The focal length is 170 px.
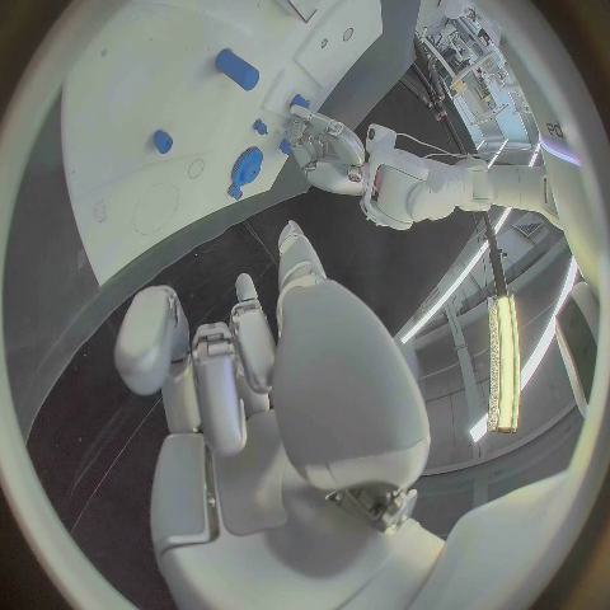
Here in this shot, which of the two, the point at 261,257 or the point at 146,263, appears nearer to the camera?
the point at 146,263

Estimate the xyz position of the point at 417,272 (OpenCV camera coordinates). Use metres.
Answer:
(0.821, -0.178, 1.014)

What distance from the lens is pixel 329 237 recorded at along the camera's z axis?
3.301ft

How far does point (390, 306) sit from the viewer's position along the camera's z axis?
110.0 cm

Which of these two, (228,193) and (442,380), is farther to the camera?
(442,380)

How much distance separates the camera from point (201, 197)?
0.702 ft

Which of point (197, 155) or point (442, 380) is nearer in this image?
point (197, 155)

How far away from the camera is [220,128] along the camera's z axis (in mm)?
140

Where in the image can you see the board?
(151,76)

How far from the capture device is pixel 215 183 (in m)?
0.22

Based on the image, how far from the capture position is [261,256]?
3.379 feet

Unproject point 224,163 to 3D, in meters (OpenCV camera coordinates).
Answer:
(-0.108, -0.164, 0.201)

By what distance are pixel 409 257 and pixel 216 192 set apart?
115.9cm

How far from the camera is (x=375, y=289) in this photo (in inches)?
42.33

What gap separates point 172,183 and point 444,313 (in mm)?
2966

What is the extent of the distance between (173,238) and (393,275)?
116.6 centimetres

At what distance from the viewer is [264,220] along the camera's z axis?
1.01 meters

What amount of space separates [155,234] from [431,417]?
3.04m
